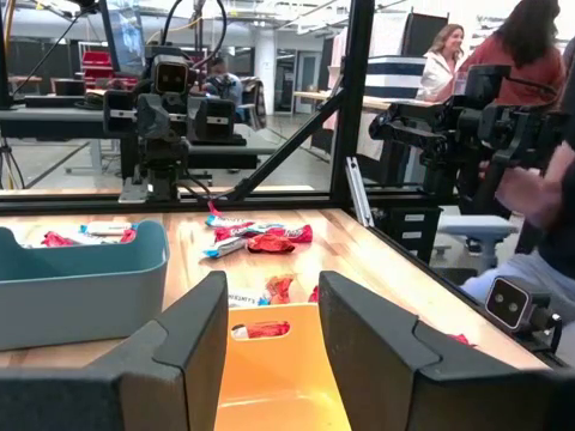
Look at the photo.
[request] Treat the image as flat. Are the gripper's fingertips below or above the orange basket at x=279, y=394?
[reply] In the image, the gripper's fingertips are above the orange basket at x=279, y=394.
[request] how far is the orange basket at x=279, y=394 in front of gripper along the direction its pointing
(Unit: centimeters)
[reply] 14.8 cm.
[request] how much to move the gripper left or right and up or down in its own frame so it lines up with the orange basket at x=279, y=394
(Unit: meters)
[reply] The alignment correction needed for the orange basket at x=279, y=394 in the gripper's frame is 0.022 m right and 0.183 m down.
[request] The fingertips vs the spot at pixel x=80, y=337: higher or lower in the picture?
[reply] In the picture, the fingertips appear higher than the spot at pixel x=80, y=337.
